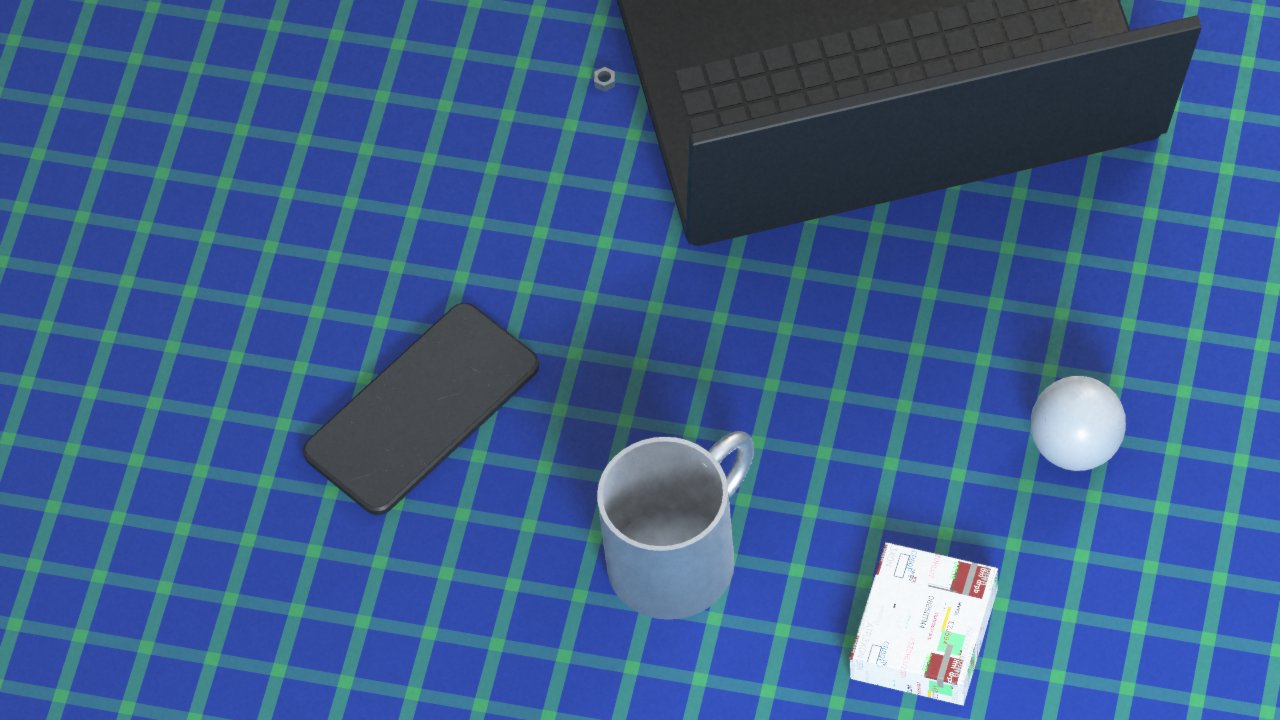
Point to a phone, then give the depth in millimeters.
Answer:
[420,408], 2895 millimeters

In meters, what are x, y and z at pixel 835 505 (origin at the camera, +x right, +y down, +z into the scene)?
(0.117, 0.087, 2.852)

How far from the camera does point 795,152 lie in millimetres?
2823

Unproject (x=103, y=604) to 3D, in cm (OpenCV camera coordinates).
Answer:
(-32.2, 14.7, 284.7)

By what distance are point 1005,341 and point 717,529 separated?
25.5 cm

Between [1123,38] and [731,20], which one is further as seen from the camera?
[731,20]

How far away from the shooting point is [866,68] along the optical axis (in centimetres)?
300.0

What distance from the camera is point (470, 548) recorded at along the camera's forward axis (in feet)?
9.36

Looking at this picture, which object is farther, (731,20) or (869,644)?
(731,20)

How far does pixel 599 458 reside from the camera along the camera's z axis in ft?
9.45

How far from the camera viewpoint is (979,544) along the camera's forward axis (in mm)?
2832

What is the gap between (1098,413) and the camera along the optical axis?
281.2 centimetres

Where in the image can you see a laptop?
[895,125]

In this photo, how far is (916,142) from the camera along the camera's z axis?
2.86 meters

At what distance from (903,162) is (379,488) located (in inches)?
14.77

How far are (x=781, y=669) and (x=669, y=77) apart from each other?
0.42 meters

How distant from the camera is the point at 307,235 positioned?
2976 millimetres

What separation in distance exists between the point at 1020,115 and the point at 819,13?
8.42 inches
